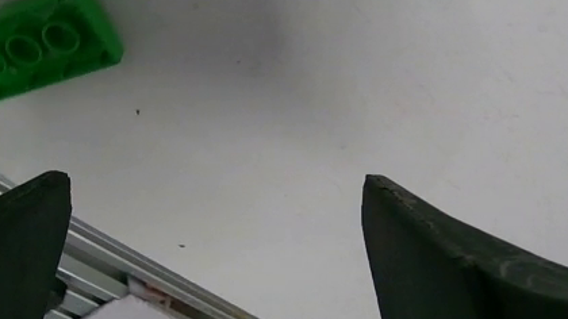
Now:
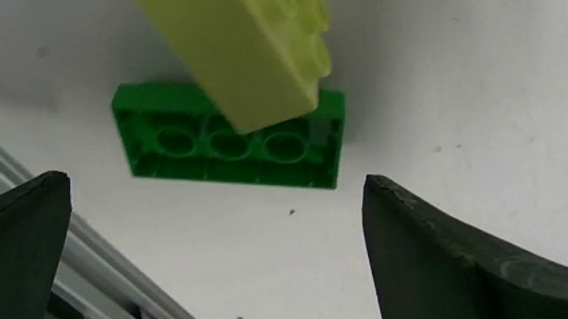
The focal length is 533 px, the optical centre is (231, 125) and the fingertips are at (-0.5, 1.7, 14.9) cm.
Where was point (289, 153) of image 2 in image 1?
[67, 43]
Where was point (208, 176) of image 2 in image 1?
[29, 86]
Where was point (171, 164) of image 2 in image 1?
out of view
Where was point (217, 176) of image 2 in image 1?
[34, 83]
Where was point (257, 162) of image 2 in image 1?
[55, 61]
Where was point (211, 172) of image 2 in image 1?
[29, 81]
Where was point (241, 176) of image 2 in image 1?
[50, 77]
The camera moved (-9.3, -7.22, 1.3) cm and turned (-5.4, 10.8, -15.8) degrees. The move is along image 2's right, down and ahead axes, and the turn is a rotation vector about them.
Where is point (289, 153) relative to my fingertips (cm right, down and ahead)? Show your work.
Match in image 1: (67, 43)
Lens distortion: small
With the camera's turn undone = (67, 43) rotated by (5.4, -10.8, 15.8) degrees = (-16, -78)
Parallax in x = -16 − 289 = -305 px
Pixels from centre = -16 − 231 = -247 px
Depth = (focal length × move right − pixels from centre × move ahead) / parallax = (533 × (-9.3) − (-247) × 1.3) / (-305) = (-4956.9 − (-321.1)) / (-305) = -4635.8 / (-305) = 15.2 cm
Right of the camera = (x − centre x) × depth / focal length = (289 − 231) × 15.2 / 533 = 1.7 cm
Down from the camera = (y − centre y) × depth / focal length = (153 − 125) × 15.2 / 533 = 0.8 cm
Offset = (right, down, depth) − fingertips = (1.7, 0.8, 15.2) − (-0.5, 1.7, 14.9) = (2.2, -0.9, 0.3) cm
Between the fingers? maybe
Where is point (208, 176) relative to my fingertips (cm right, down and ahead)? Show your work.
Match in image 1: (29, 86)
Lens distortion: small
With the camera's turn undone = (29, 86) rotated by (5.4, -10.8, 15.8) degrees = (-71, -45)
Parallax in x = -71 − 208 = -279 px
Pixels from centre = -71 − 231 = -302 px
Depth = (focal length × move right − pixels from centre × move ahead) / parallax = (533 × (-9.3) − (-302) × 1.3) / (-279) = (-4956.9 − (-392.6)) / (-279) = -4564.3 / (-279) = 16.4 cm
Right of the camera = (x − centre x) × depth / focal length = (208 − 231) × 16.4 / 533 = -0.7 cm
Down from the camera = (y − centre y) × depth / focal length = (176 − 125) × 16.4 / 533 = 1.6 cm
Offset = (right, down, depth) − fingertips = (-0.7, 1.6, 16.4) − (-0.5, 1.7, 14.9) = (-0.2, -0.1, 1.5) cm
Between the fingers? maybe
